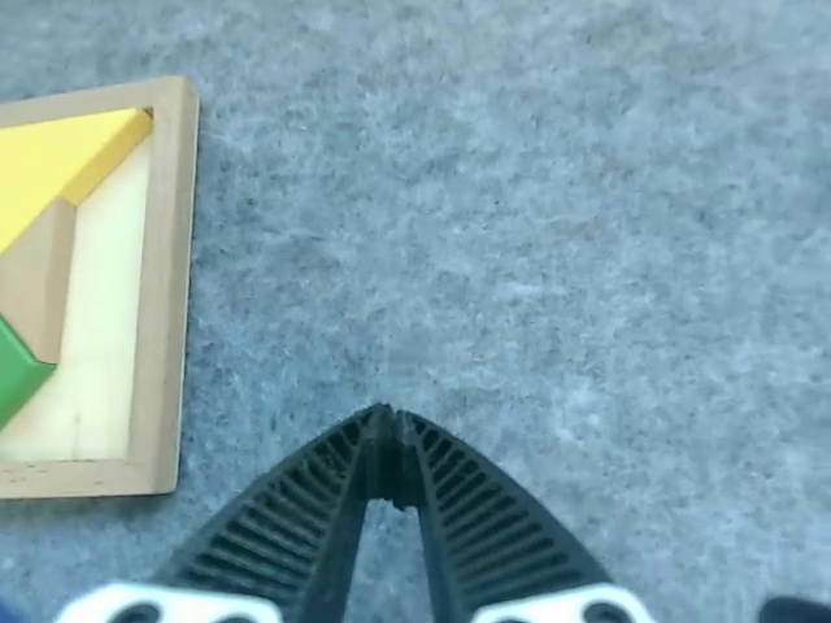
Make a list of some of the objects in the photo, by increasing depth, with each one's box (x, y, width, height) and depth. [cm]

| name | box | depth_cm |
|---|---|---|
| green block | [0, 318, 56, 110] | 15.8 |
| brown wooden block | [0, 199, 77, 164] | 16.5 |
| wooden puzzle tray | [0, 77, 199, 421] | 16.6 |
| yellow triangle block | [0, 109, 152, 144] | 17.2 |

